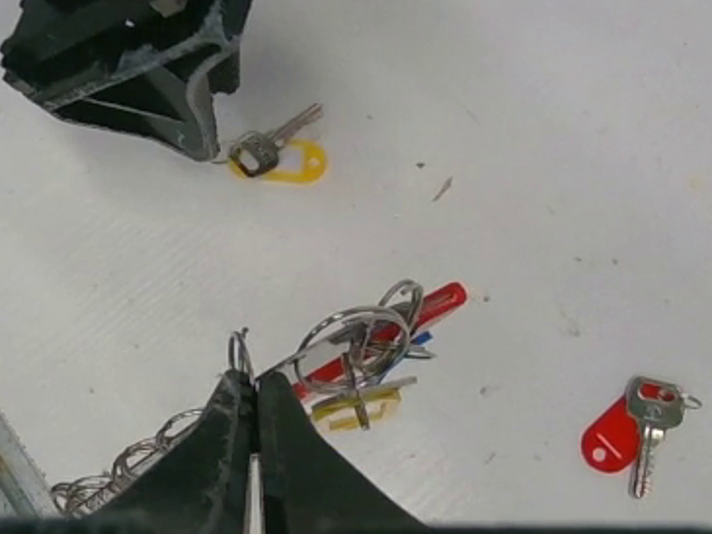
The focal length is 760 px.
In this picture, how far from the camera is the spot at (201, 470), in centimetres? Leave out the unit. 9.0
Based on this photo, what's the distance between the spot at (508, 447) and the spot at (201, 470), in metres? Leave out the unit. 0.273
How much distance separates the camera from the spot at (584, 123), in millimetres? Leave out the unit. 389
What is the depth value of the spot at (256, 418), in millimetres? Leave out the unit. 117
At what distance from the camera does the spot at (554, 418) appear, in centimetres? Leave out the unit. 34.9
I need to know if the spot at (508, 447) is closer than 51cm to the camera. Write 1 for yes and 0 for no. 1
